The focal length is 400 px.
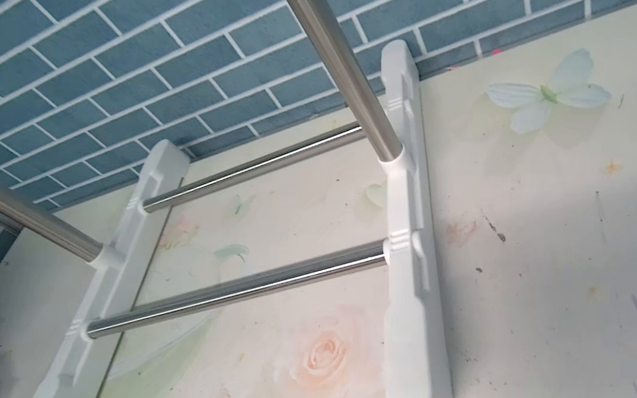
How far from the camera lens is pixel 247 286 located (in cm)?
41.8

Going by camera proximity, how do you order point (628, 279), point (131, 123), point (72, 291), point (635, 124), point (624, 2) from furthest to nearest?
point (131, 123) → point (72, 291) → point (624, 2) → point (635, 124) → point (628, 279)

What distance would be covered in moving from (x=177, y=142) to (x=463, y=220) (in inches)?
19.93

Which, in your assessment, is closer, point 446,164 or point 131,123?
point 446,164

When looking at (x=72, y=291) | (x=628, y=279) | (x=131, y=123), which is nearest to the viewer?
(x=628, y=279)

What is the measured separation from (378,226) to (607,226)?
193mm

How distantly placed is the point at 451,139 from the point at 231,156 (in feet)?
1.103

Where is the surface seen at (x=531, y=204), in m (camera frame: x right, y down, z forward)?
(0.179, 0.005, 0.310)

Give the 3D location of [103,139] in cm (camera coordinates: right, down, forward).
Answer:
(-33.6, -9.0, 70.2)

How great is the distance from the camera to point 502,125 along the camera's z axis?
0.370 meters

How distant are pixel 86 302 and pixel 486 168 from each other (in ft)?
1.474

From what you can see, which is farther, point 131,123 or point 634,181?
point 131,123

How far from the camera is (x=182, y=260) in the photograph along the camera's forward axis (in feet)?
1.715

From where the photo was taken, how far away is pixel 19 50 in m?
0.592

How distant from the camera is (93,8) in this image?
1.749 feet

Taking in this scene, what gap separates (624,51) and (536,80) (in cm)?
8.2

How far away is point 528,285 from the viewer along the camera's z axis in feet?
0.905

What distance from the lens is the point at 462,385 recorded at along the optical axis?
0.263 meters

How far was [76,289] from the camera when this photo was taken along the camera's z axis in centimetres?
60.6

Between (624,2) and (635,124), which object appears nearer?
(635,124)

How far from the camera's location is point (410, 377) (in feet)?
0.789

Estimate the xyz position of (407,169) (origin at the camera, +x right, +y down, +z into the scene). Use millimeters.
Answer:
(78, -23, 334)

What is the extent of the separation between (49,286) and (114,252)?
0.682 ft
